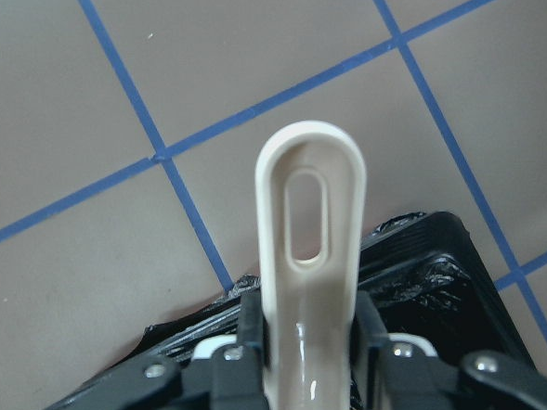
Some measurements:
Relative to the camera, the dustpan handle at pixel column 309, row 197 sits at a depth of 38.3cm.
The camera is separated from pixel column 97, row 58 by 37.8cm.
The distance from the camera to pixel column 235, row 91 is 38.4cm.
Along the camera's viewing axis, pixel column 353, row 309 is 14.3cm out.
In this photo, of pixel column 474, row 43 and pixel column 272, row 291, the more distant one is pixel column 474, row 43.
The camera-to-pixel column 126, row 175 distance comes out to 37.6cm.
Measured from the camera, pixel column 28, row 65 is 37.4cm away.
